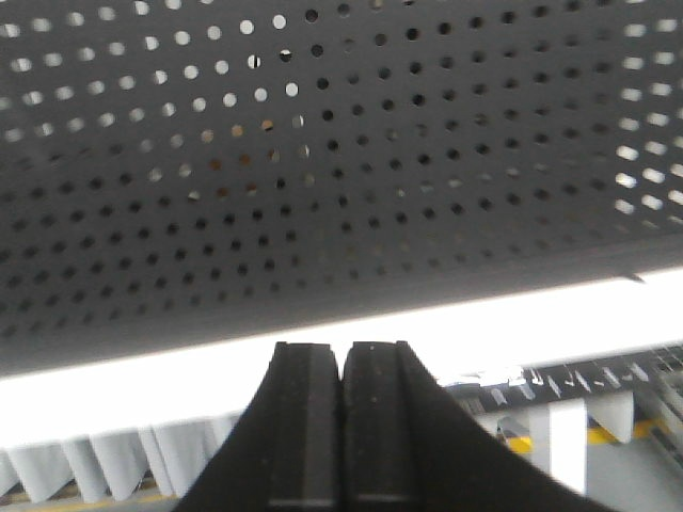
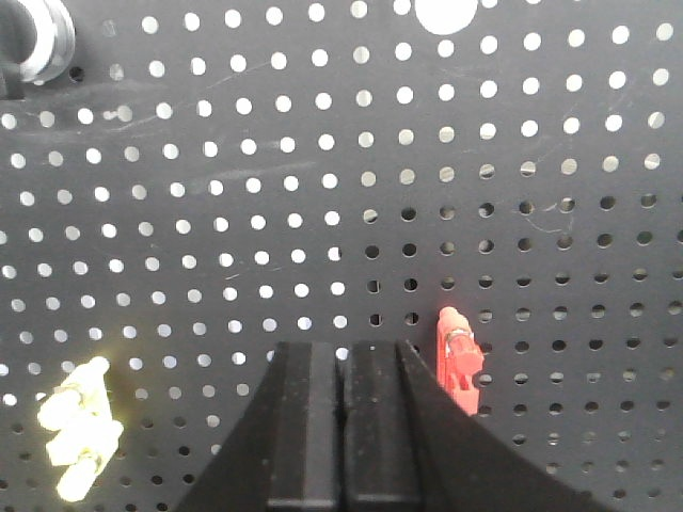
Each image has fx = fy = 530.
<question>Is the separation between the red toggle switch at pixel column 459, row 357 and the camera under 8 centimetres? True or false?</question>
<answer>False</answer>
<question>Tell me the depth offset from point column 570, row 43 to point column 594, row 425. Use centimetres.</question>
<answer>4.6 centimetres</answer>
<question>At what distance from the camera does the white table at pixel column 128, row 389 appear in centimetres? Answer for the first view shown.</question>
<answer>32.3 centimetres</answer>
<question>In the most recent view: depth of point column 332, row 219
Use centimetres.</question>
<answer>22.8 centimetres</answer>
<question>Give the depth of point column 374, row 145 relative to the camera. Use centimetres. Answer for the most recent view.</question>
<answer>21.8 centimetres</answer>
